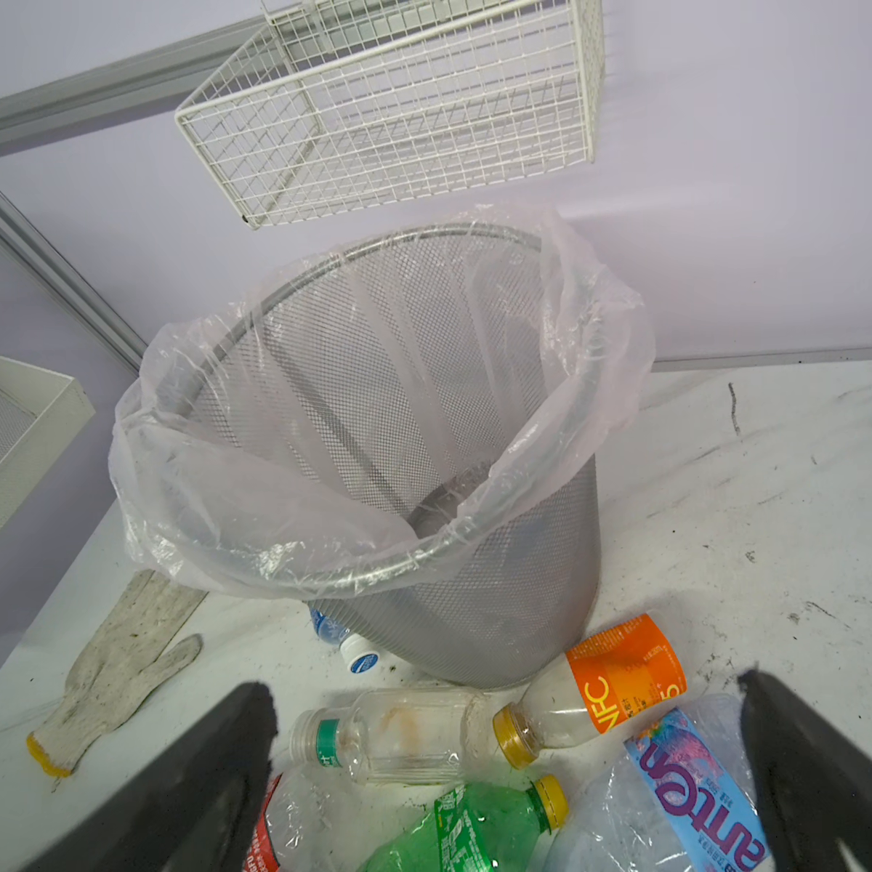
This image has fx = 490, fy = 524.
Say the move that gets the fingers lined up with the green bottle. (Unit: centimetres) 1.0 cm to the left / 29.0 cm down
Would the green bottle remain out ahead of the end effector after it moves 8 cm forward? yes
